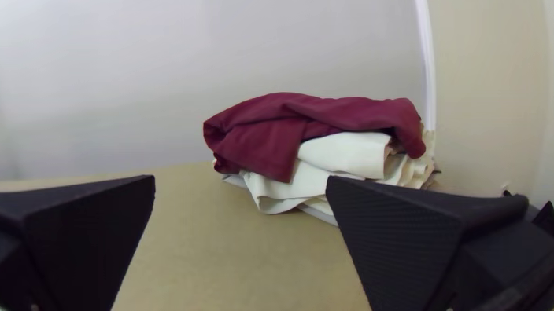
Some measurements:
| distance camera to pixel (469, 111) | 59.5 centimeters. |
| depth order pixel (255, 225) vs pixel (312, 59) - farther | Pixel (312, 59). |
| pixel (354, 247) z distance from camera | 9.0 centimeters. |
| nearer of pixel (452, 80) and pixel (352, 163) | Pixel (352, 163). |
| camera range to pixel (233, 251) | 29.2 centimeters. |
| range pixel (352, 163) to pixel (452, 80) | 57.3 centimeters. |
